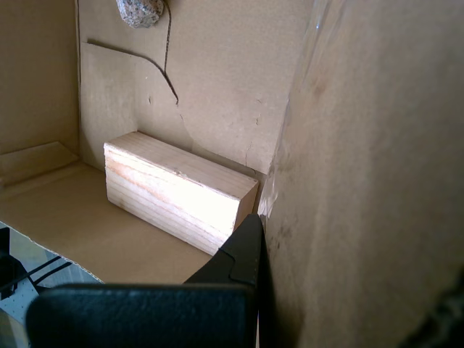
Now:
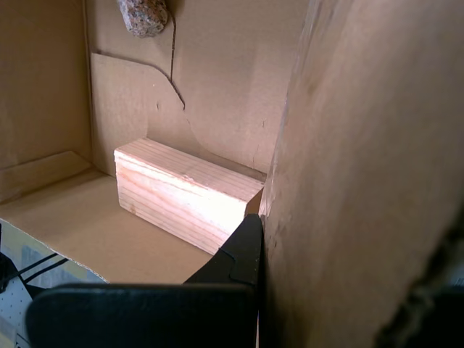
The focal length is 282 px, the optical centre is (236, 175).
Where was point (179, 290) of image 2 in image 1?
on the gripper
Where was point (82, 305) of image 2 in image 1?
on the gripper
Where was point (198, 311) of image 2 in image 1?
on the gripper
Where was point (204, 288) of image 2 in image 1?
on the gripper
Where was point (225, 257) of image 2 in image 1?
on the gripper
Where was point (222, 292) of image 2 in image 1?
on the gripper
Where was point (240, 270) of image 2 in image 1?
on the gripper
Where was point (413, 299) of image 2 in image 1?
on the gripper
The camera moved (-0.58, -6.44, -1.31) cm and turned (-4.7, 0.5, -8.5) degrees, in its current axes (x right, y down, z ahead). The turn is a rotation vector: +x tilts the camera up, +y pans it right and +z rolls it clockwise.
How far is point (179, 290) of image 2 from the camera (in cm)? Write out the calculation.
In image 1: it moves with the camera, so can't triangulate
Estimated depth ~ 3.4 cm
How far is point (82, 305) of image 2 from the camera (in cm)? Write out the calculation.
In image 1: it moves with the camera, so can't triangulate
Estimated depth ~ 3.4 cm
